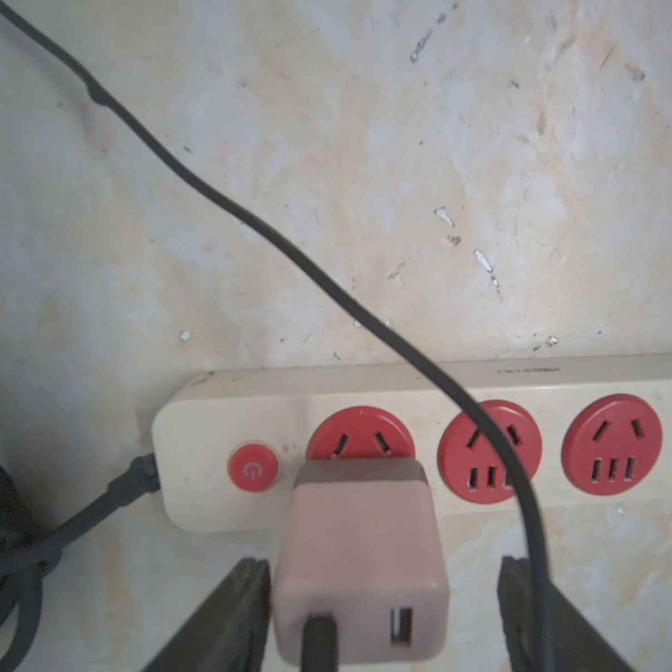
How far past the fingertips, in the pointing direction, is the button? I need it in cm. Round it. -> 3 cm or so.
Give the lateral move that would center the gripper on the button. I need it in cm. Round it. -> I'd say 4 cm left.
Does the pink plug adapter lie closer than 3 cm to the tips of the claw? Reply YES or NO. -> YES
